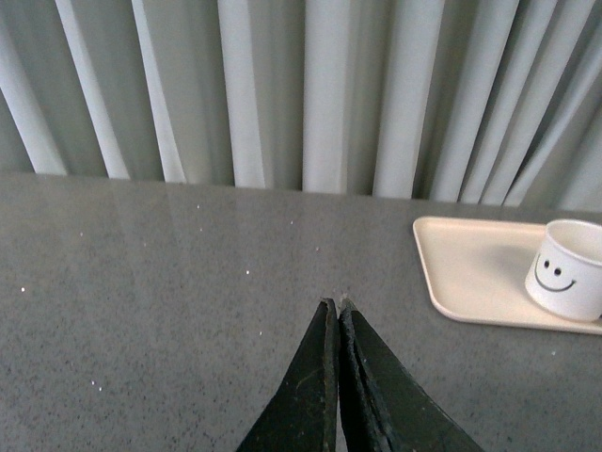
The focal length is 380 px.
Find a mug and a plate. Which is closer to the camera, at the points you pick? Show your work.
Mug: at (562, 282), depth: about 40.2 cm
Plate: at (475, 261), depth: about 51.5 cm
Comparison: 40.2 < 51.5
Closer: mug
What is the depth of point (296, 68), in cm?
59.4
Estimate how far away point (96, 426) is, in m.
0.310
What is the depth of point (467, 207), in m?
0.651
